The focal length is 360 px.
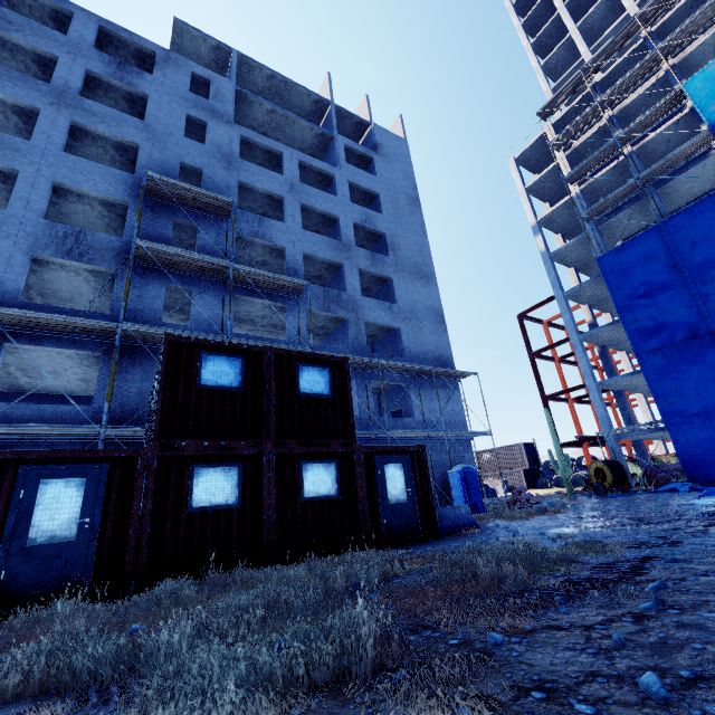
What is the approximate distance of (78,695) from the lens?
9.07 feet

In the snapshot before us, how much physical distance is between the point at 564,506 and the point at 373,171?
89.5 feet

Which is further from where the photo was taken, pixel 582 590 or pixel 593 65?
pixel 593 65

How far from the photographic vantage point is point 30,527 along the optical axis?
237 inches

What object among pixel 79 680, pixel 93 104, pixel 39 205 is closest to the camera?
pixel 79 680

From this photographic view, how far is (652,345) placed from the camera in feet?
74.7

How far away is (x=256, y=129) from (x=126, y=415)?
78.1ft

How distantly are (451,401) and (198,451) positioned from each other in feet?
62.7

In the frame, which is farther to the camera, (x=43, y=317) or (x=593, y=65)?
(x=593, y=65)

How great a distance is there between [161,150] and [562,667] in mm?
24811

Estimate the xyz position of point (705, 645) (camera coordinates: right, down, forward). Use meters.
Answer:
(2.53, 2.09, 2.60)

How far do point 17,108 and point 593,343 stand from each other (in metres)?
39.9

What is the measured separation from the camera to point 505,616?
11.2 ft

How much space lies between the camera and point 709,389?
20.3 meters

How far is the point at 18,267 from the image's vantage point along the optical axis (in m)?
14.1

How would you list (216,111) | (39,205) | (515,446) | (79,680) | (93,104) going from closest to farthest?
(79,680) → (39,205) → (93,104) → (216,111) → (515,446)

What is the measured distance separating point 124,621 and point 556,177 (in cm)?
4160

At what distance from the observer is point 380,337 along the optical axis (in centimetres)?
2655

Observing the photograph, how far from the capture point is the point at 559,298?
1188 inches

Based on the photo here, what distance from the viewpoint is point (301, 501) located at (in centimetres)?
848

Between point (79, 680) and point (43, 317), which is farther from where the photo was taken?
point (43, 317)

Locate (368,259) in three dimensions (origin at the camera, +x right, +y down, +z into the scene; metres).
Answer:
(0.74, -6.82, 24.95)

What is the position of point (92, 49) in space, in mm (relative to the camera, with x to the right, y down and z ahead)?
(-14496, -16815, 19531)
